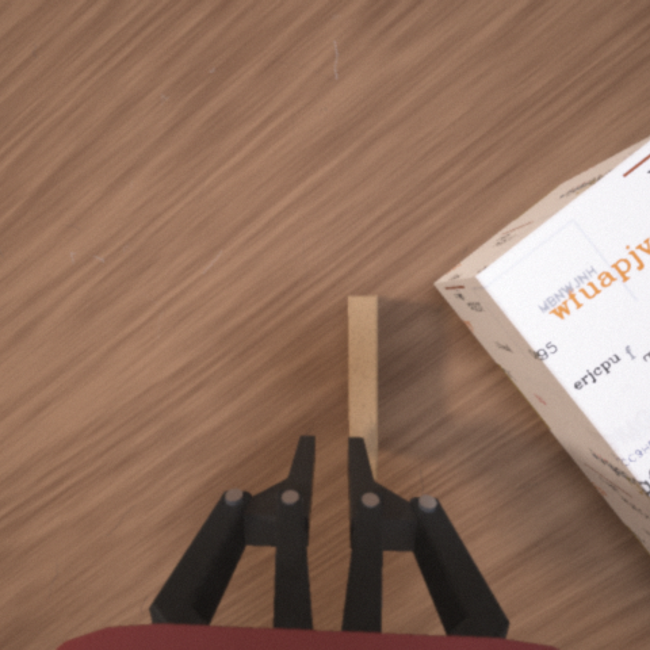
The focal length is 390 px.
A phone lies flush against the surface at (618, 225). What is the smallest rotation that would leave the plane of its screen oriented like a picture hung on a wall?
90°.

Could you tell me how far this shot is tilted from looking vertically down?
6°.

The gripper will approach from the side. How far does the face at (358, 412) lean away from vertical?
89°.

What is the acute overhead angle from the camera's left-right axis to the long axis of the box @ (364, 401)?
89°.

